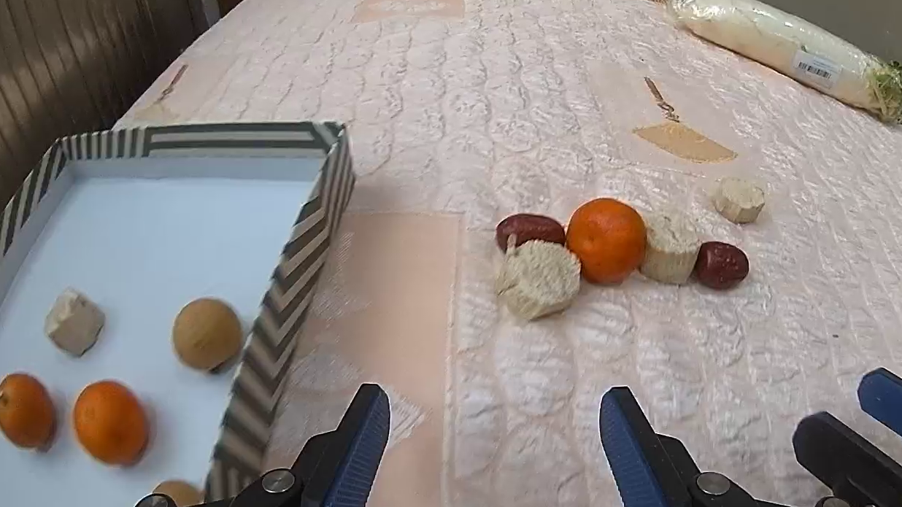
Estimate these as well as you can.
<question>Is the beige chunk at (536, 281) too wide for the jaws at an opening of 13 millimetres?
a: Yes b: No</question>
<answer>a: Yes</answer>
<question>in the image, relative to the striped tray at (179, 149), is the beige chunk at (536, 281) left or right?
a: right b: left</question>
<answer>a: right</answer>
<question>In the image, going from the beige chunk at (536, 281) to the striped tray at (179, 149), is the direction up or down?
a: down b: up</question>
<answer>b: up</answer>
